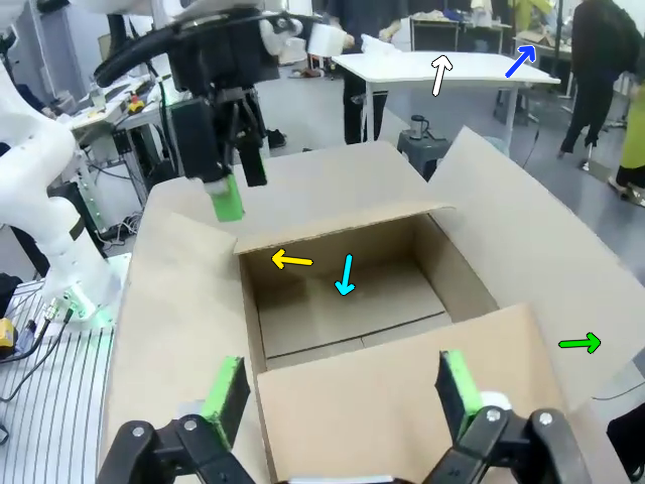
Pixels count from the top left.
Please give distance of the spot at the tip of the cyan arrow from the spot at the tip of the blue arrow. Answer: 368.4 cm
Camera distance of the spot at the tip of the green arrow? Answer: 23.2 cm
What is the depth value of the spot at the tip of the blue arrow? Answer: 278.5 cm
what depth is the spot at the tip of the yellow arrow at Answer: 48.4 cm
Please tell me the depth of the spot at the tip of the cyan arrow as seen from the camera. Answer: 50.7 cm
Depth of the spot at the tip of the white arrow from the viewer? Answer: 171.5 cm
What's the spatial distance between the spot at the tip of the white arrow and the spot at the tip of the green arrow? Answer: 190.7 cm
